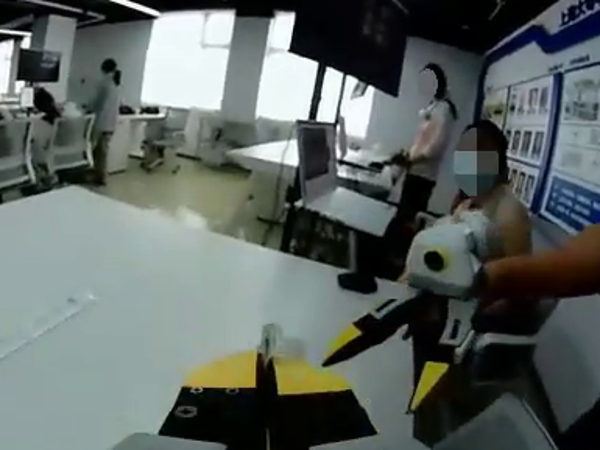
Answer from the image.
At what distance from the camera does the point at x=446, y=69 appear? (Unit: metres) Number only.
4.03
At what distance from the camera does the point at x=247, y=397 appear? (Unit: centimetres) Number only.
8
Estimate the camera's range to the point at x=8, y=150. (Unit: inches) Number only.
65
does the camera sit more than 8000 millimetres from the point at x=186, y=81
No
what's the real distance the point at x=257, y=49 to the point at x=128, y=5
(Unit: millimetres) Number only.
2318
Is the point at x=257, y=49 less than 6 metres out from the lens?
Yes
